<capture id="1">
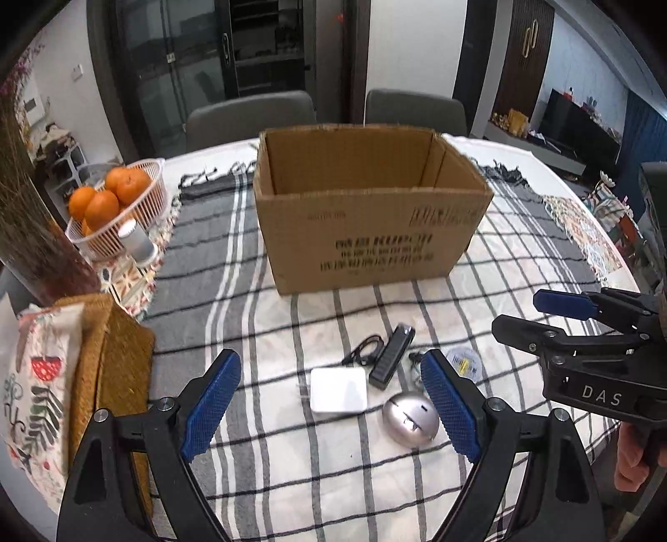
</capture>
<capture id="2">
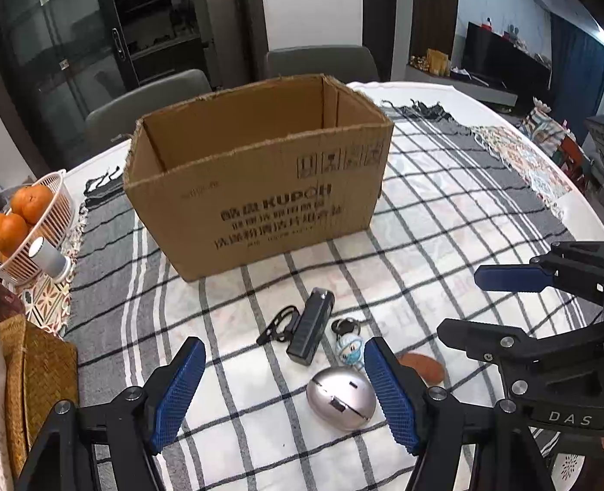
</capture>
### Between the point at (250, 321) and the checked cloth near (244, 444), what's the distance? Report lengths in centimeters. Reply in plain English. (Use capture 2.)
Going straight from the point at (250, 321) to the checked cloth near (244, 444) covers 12.3 cm.

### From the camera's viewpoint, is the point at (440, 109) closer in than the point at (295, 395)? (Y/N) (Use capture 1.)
N

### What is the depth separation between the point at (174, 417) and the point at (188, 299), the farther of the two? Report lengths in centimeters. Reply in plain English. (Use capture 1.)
Subtracting the depth of the point at (174, 417) from that of the point at (188, 299) gives 24.0 cm.

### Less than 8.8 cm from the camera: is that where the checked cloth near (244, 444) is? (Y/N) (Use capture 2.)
N

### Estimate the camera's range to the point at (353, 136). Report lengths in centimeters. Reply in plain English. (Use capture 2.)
Along the camera's viewing axis, the point at (353, 136) is 20.0 cm out.

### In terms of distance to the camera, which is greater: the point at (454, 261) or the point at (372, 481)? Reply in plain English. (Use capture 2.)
Of the point at (454, 261) and the point at (372, 481), the more distant from the viewpoint is the point at (454, 261).

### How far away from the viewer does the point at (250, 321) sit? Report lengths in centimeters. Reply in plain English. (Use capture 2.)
From where the picture was taken, the point at (250, 321) is about 25.5 cm away.

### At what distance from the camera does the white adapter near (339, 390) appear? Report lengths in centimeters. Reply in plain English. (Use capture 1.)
The camera is separated from the white adapter near (339, 390) by 22.8 cm.

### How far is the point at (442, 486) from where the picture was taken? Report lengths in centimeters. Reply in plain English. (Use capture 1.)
Measured from the camera, the point at (442, 486) is 18.2 cm away.

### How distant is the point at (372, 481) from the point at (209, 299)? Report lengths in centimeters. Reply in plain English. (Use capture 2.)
From the point at (209, 299) to the point at (372, 481) it is 24.8 cm.

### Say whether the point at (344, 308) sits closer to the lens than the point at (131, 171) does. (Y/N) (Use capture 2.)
N

